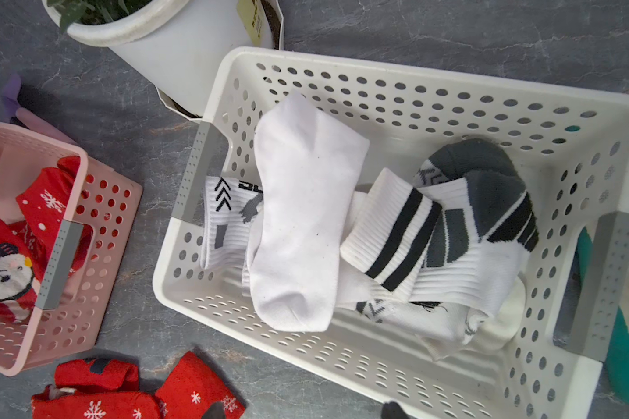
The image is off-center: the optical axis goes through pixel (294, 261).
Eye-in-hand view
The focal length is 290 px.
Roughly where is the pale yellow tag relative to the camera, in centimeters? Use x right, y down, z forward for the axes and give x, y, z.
(-4.3, -19.8, 26.9)
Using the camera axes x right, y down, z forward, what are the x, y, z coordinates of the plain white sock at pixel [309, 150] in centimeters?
(0.7, -7.5, 23.0)
